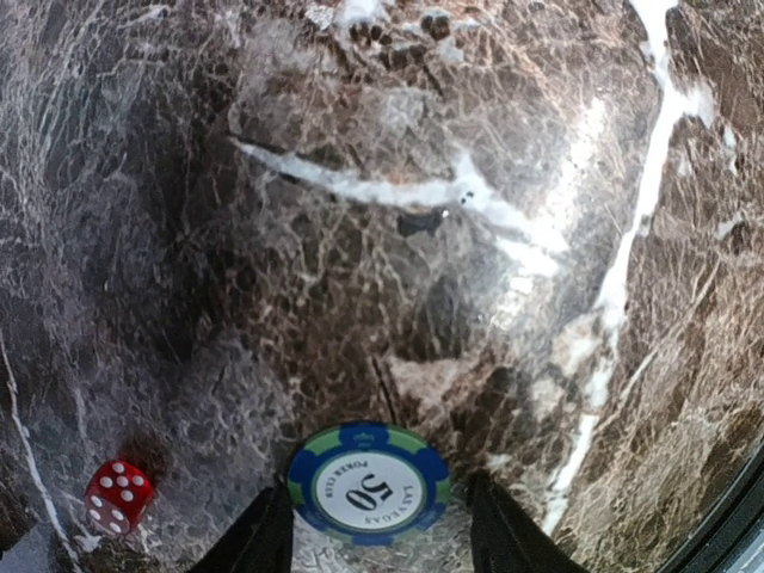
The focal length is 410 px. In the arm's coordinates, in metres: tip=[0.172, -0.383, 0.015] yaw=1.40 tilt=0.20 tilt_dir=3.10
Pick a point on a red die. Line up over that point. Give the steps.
Red die: pixel (121, 494)
Spot straight below the gripper: (381, 505)
Error right in the picture ≈ -0.069 m
Error up in the picture ≈ 0.003 m
Picture right, in the arm's axes = (cos(yaw), sin(yaw)) = (cos(1.40), sin(1.40)) = (0.170, 0.985)
Picture up, in the arm's axes = (-sin(yaw), cos(yaw)) = (-0.985, 0.170)
Move = error right · picture right + error up · picture up = -0.069 · (0.170, 0.985) + 0.003 · (-0.985, 0.170) = (-0.015, -0.067) m
Target = tip + move = (0.172, -0.383) + (-0.015, -0.067) = (0.157, -0.450) m
Length of the move = √((-0.015)² + (-0.067)²) = 0.069 m
Lined up before the move (within 0.02 m)? 0.069 ≥ 0.02, so no
